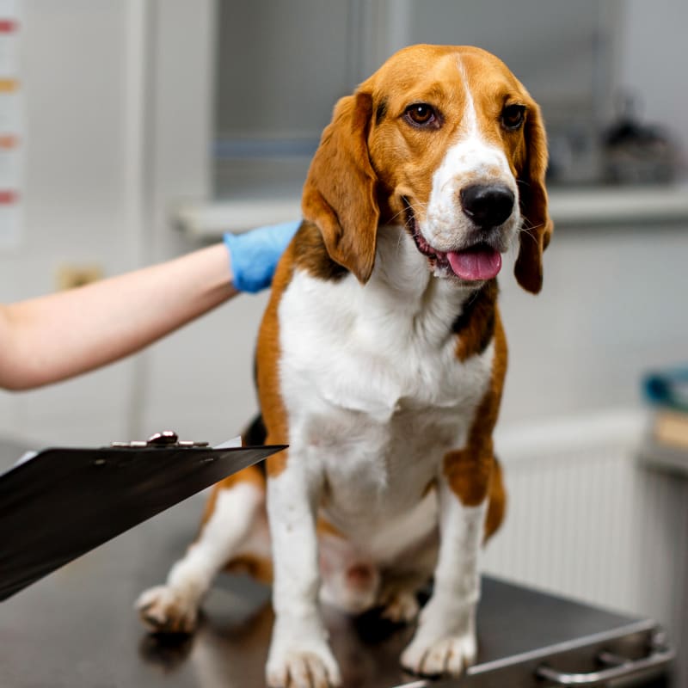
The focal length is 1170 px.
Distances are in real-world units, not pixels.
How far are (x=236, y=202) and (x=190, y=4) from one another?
426 millimetres

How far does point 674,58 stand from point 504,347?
2407 millimetres

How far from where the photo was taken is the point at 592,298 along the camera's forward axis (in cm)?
315

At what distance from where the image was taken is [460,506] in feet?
3.97

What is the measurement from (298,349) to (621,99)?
8.04ft

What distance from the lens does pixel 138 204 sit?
2439mm

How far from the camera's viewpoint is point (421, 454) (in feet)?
3.91

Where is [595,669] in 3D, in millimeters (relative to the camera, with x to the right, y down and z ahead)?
(305, 394, 1413)

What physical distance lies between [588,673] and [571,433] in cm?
168

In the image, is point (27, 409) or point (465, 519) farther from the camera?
point (27, 409)

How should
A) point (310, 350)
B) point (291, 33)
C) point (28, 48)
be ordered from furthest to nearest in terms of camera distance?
point (291, 33), point (28, 48), point (310, 350)

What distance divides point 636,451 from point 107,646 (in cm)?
208

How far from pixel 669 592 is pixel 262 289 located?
7.35 feet

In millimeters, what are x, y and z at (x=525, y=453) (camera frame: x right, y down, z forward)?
(454, 275, 2930)

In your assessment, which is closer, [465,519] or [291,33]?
[465,519]

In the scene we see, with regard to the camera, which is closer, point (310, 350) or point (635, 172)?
point (310, 350)

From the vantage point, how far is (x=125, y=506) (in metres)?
0.85

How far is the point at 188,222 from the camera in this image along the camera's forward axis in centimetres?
241

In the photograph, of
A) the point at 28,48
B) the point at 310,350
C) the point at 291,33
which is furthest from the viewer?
the point at 291,33

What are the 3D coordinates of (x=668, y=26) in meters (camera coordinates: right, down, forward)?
(0.93, -0.91, 3.33)

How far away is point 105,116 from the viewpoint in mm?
2375

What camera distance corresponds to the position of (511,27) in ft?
10.2

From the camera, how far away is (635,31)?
335 cm
